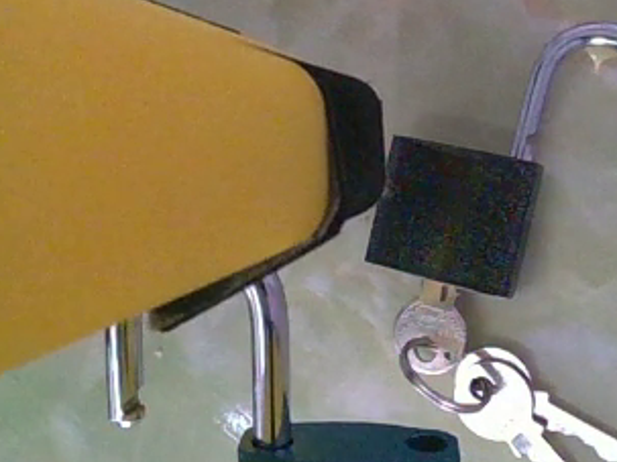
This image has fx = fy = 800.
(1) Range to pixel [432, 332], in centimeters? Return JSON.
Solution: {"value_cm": 17.0}
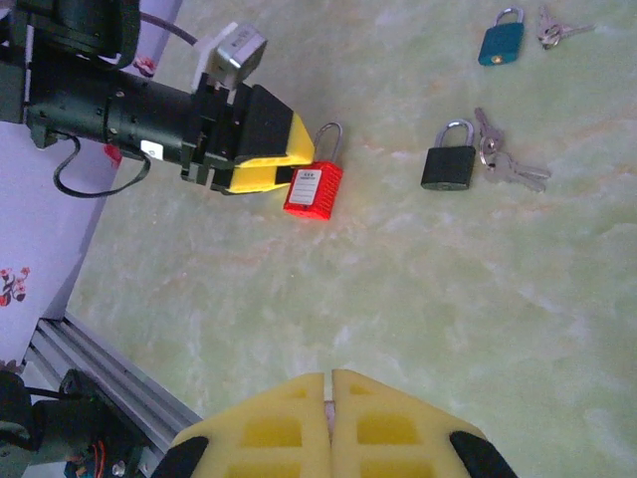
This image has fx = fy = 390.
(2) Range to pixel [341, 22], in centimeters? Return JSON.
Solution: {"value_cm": 39.1}
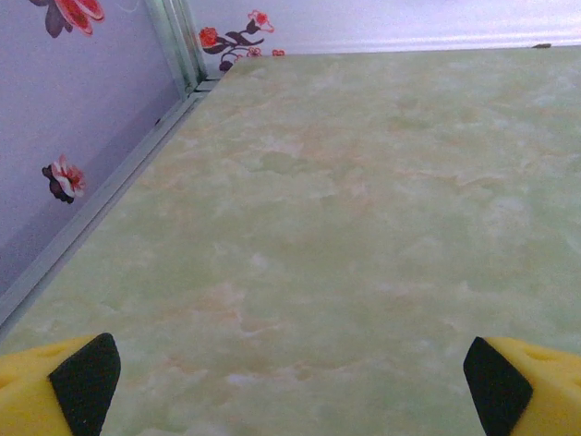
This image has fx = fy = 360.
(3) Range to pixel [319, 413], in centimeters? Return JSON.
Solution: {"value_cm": 15.7}
